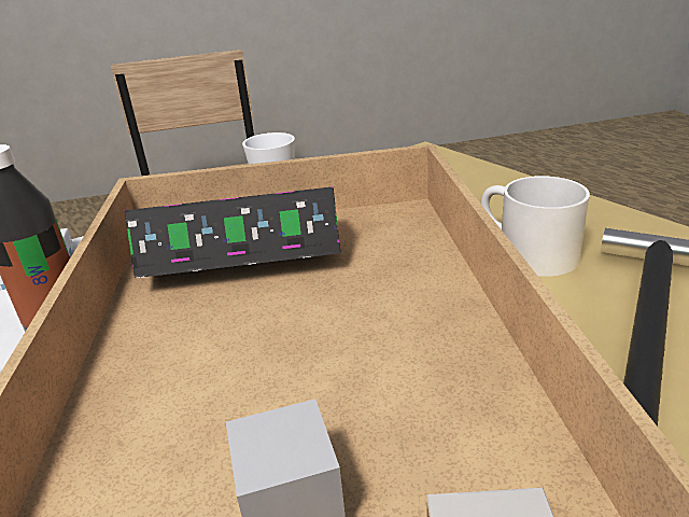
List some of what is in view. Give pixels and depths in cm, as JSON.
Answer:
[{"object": "block", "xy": [285, 463], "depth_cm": 33.0}, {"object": "mug", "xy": [544, 226], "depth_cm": 56.6}, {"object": "hammer", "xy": [648, 309], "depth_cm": 49.1}, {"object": "box", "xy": [233, 232], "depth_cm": 59.1}]

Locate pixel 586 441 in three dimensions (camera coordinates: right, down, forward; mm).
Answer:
(161, 122, 384)

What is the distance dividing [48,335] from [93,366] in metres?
0.066

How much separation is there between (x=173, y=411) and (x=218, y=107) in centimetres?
166.3

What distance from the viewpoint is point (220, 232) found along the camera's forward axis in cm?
59.0

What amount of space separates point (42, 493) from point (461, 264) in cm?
43.0

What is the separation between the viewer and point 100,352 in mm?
531

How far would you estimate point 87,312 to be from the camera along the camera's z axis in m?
0.543

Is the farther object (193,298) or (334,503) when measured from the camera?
(193,298)

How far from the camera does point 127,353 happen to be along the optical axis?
1.726 feet

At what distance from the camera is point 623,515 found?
0.346 metres

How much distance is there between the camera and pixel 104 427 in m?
0.448

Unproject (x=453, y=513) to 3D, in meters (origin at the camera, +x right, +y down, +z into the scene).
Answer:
(0.062, 0.145, 0.328)

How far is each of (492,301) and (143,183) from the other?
44.6cm

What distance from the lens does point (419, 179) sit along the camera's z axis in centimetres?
75.7

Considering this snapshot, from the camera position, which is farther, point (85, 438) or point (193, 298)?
point (193, 298)

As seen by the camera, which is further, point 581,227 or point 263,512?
point 581,227

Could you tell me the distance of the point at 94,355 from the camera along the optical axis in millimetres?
527
